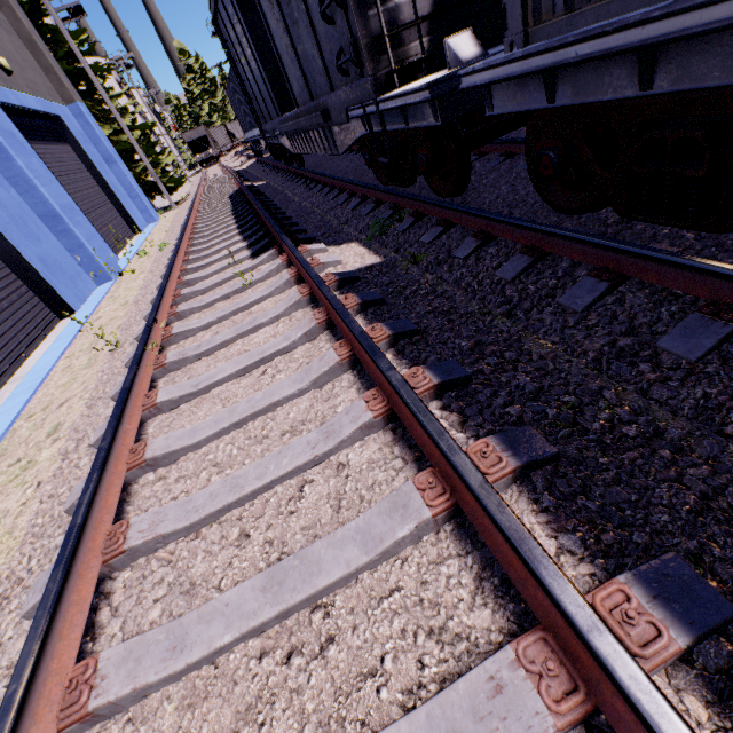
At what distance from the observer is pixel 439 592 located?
1.55 m

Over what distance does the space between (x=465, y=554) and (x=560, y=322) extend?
185 centimetres

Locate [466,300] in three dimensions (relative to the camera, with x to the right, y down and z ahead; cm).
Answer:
(93, -61, 339)

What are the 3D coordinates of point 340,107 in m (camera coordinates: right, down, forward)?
(-0.38, -3.85, 5.45)

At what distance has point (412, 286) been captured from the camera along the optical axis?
12.7 feet

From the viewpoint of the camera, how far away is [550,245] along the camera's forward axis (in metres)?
3.23

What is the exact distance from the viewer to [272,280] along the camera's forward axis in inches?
210

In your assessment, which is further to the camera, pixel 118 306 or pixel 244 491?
pixel 118 306

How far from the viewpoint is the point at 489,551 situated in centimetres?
159

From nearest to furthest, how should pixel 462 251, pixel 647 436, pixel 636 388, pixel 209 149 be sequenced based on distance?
1. pixel 647 436
2. pixel 636 388
3. pixel 462 251
4. pixel 209 149

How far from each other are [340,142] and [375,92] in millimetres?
2664

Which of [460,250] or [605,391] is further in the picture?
[460,250]

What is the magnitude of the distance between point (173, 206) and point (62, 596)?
74.7ft

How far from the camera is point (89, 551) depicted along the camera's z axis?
7.01 ft

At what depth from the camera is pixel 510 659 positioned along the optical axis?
1210mm

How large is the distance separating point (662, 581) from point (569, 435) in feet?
2.54

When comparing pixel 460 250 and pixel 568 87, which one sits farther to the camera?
pixel 460 250

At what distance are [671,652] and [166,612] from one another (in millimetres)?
2146

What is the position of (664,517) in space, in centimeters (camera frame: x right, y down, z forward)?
(122, 62, 150)

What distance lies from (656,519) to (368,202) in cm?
665

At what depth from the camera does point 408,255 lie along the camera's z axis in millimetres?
4574

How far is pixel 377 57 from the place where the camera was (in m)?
4.16

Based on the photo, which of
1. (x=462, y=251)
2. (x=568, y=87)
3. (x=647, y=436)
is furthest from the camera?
(x=462, y=251)
